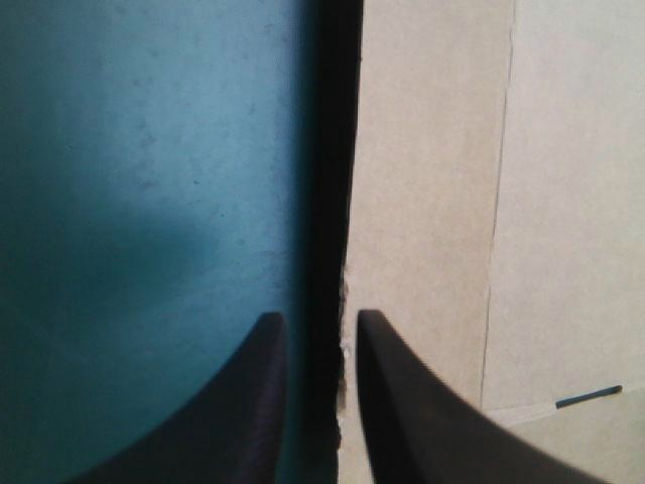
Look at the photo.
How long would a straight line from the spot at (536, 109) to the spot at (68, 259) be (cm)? 21.8
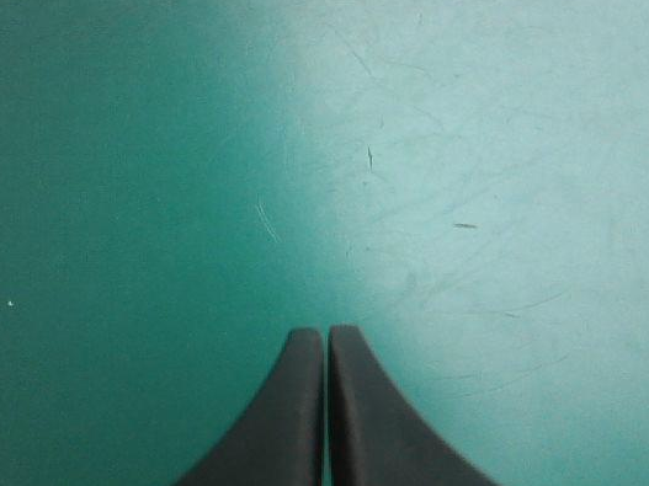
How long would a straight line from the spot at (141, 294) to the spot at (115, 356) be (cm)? 2.8
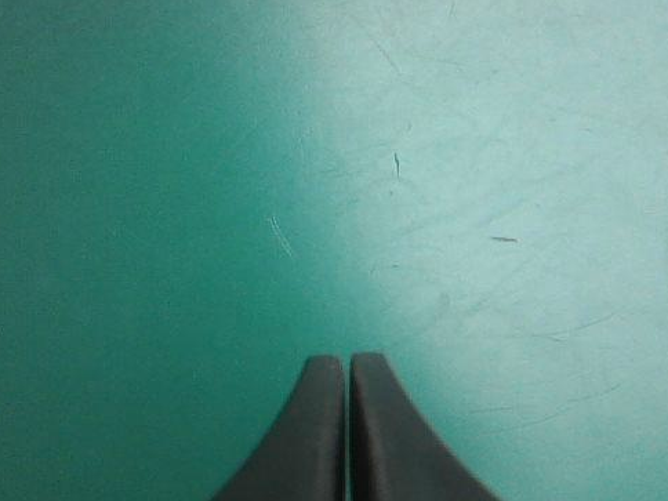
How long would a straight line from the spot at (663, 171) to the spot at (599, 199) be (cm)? 2.6
